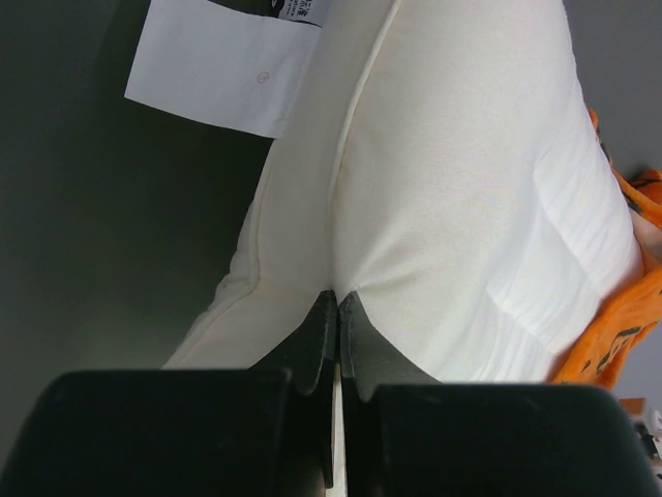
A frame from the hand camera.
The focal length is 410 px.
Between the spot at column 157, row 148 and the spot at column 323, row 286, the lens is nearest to the spot at column 323, row 286.
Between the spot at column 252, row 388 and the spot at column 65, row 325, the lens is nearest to the spot at column 252, row 388.
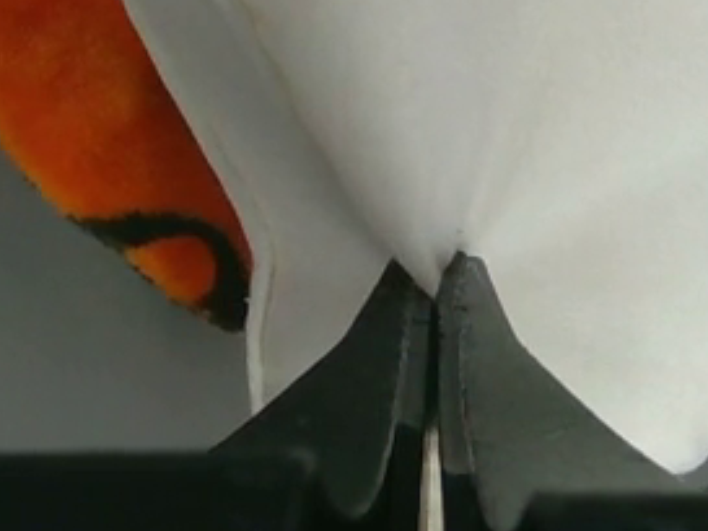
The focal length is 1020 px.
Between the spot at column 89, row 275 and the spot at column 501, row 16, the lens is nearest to the spot at column 501, row 16.
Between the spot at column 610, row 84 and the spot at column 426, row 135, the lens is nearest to the spot at column 426, row 135.
